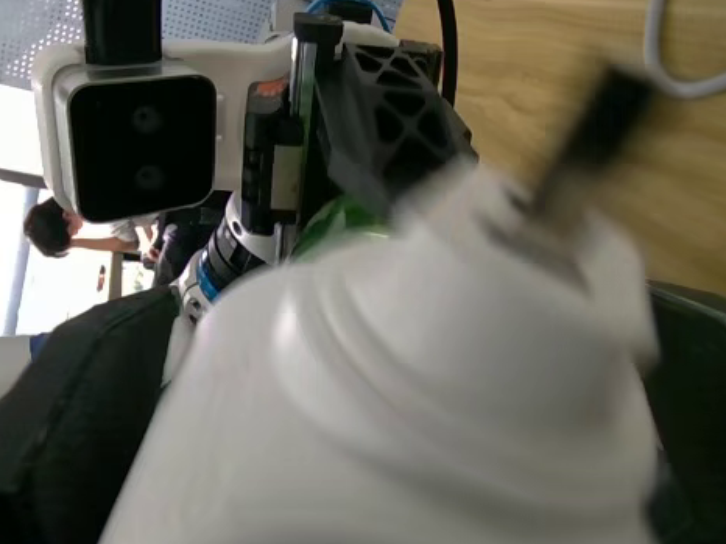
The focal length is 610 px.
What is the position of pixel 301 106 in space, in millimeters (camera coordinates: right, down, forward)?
(-17, -45, 164)

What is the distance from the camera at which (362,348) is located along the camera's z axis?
0.065 metres

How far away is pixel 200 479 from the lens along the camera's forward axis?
0.210 ft

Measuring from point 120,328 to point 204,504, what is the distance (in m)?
0.028

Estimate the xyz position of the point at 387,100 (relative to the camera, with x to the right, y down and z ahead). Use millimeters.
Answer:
(5, -35, 124)

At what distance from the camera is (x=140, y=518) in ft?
0.208

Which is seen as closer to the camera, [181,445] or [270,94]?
[181,445]

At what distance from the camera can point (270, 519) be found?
59 mm

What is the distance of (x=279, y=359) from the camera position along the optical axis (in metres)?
0.067

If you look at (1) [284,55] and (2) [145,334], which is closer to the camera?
(2) [145,334]

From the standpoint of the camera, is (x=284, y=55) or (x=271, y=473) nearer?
(x=271, y=473)

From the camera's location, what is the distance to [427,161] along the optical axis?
0.379 ft

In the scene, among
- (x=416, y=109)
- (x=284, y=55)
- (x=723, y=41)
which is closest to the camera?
(x=416, y=109)

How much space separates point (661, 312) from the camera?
0.082 metres

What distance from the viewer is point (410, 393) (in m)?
0.063

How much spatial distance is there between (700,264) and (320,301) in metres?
0.300

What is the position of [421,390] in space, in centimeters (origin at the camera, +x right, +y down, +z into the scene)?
(0.6, 1.2, 6.3)

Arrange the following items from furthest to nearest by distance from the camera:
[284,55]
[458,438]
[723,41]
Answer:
[723,41] → [284,55] → [458,438]

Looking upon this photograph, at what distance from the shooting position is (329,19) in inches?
6.10

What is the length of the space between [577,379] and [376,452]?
2.3cm

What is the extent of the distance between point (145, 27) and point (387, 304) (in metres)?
0.131

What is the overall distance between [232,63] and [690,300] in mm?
143
